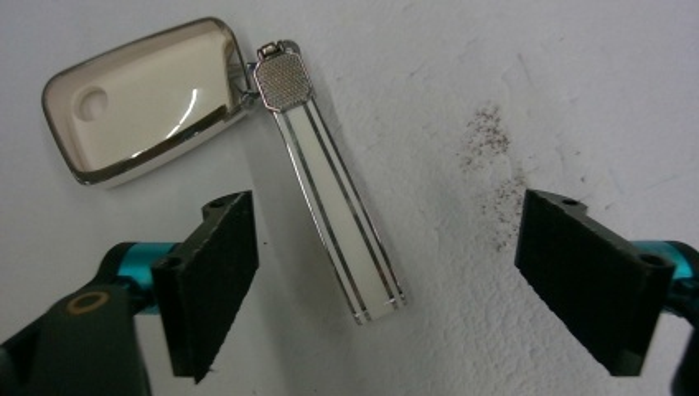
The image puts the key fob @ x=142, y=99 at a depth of 126mm.
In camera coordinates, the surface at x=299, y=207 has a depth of 130mm.
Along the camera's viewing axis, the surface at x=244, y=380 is 122mm out.
